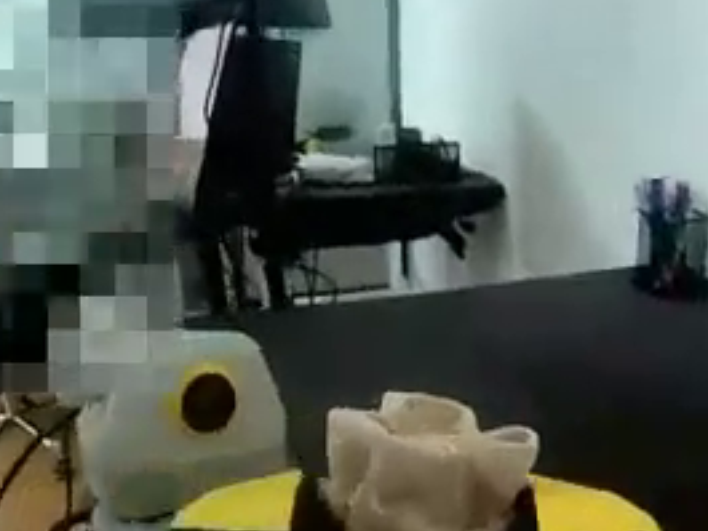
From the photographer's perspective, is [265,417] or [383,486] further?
[265,417]

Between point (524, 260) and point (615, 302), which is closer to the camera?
point (615, 302)

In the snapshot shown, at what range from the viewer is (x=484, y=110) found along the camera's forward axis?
1421 mm

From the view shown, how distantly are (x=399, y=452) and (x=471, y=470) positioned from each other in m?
0.013

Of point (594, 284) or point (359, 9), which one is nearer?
point (594, 284)

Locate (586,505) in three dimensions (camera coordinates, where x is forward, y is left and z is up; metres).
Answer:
(0.091, -0.041, -0.045)

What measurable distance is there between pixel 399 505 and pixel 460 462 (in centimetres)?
1.4

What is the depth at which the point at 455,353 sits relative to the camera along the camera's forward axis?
541 millimetres

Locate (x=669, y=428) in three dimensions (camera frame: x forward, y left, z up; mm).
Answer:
(373, -237, -131)

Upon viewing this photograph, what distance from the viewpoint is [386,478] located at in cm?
9.8

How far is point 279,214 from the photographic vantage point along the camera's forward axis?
123.8 centimetres

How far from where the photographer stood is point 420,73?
2.048 metres

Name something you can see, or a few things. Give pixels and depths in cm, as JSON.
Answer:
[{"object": "black bench", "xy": [645, 356], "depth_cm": 48.6}, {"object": "desk", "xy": [354, 217], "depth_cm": 132.0}]

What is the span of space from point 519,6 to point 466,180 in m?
0.470

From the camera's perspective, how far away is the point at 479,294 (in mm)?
679

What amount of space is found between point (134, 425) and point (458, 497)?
0.415 feet

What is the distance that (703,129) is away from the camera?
60.7 cm

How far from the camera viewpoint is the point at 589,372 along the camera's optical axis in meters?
0.475
